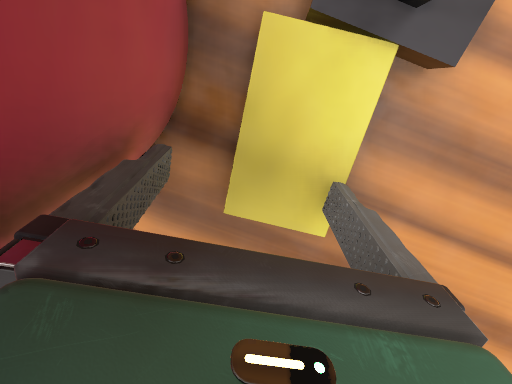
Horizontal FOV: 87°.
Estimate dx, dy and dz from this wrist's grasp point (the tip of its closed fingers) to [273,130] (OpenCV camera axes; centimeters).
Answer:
(1.6, -3.7, 1.3)

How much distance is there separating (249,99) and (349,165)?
9.0 cm

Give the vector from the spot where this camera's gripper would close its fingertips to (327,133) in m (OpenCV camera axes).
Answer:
(0.056, -0.035, 0.011)

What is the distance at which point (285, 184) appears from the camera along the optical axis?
0.214 m

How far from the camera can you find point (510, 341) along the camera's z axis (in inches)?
11.74

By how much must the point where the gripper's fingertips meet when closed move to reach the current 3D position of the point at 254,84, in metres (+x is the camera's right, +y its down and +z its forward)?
(0.002, -0.067, 0.002)

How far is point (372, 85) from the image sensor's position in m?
0.182

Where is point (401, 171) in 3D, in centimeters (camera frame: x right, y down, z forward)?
(12.8, -1.8, 23.5)

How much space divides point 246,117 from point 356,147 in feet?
0.277

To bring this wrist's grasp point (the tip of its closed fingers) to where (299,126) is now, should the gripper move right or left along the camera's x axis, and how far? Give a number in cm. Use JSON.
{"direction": "right", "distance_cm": 3.5}

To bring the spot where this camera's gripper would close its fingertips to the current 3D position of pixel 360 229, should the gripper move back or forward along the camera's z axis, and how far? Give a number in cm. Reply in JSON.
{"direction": "back", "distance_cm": 4.9}

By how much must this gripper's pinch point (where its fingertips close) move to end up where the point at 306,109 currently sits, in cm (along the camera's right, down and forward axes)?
(3.9, -5.1, 0.6)

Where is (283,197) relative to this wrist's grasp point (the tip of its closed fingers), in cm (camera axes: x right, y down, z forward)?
(2.6, 1.3, 3.3)

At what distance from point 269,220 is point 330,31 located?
5.66 inches

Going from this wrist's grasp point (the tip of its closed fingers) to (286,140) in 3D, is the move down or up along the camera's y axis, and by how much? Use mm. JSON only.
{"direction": "up", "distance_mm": 30}

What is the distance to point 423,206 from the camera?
9.68 inches

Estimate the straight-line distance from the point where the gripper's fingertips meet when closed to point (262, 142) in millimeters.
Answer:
35

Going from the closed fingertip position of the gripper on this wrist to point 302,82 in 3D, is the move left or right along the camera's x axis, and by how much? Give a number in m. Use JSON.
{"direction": "right", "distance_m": 0.035}

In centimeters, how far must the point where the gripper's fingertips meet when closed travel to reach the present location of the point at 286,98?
6.3

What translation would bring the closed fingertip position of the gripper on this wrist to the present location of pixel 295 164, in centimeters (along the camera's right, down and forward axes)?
(3.4, -1.3, 2.2)
